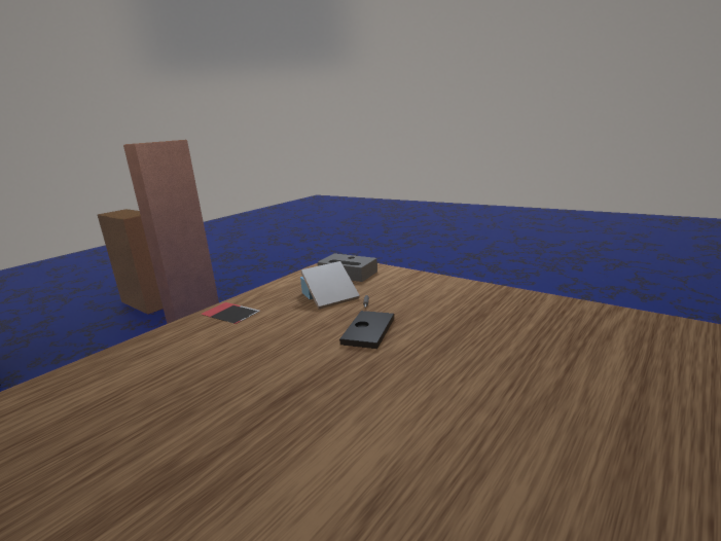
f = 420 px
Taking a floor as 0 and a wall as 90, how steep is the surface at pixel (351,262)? 4°.
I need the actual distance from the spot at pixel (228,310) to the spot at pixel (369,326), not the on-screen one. 259 mm.
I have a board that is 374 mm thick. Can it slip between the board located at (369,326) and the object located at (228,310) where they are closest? Nope.
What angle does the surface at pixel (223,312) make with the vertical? 90°.
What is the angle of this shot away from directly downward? 71°.
